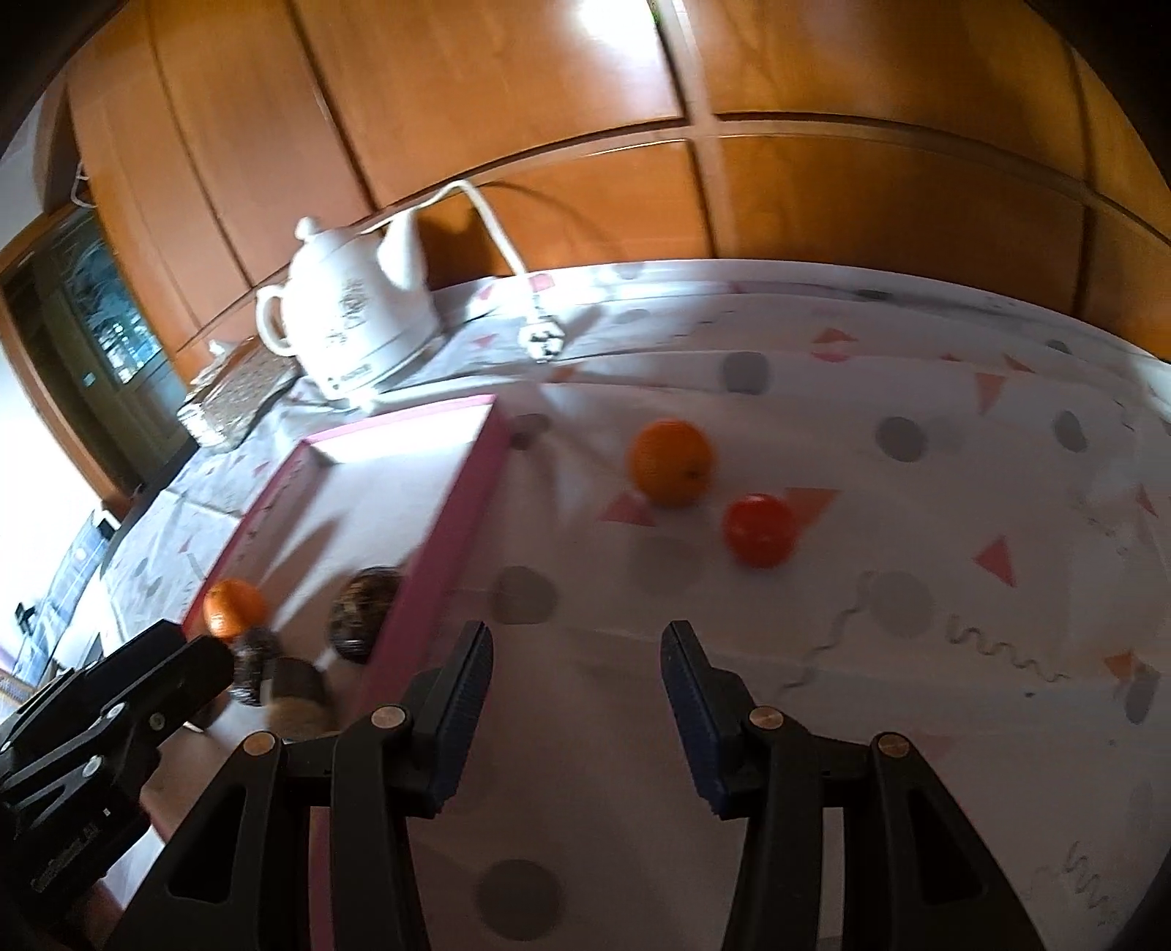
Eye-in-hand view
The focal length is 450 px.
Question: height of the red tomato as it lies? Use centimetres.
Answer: 1.9

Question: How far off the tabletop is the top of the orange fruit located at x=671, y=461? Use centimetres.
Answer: 3.3

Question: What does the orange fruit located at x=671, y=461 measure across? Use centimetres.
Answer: 3.9

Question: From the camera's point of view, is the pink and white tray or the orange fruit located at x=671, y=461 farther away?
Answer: pink and white tray

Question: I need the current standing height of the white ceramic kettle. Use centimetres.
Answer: 14.6

